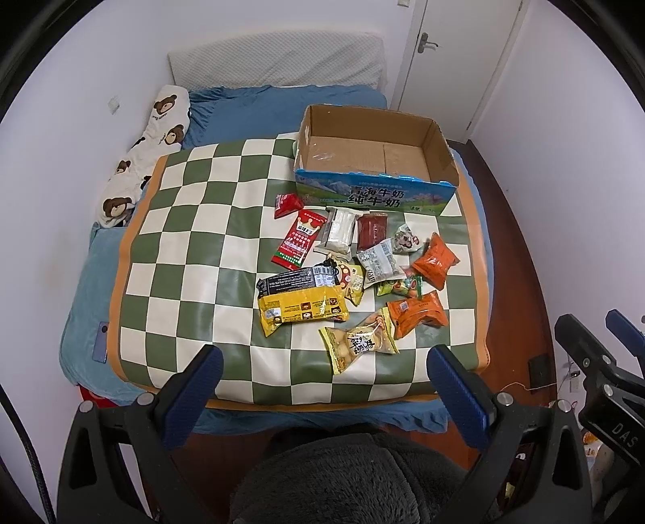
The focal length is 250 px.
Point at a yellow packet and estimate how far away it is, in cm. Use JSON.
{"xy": [325, 301], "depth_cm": 37.2}
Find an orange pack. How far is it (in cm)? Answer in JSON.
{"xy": [435, 263], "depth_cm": 38.2}
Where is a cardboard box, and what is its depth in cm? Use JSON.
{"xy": [359, 157], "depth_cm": 51.3}
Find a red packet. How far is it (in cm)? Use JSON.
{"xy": [296, 244], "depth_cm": 42.4}
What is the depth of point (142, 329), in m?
0.348
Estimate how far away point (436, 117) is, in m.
1.617
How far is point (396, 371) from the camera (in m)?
0.358
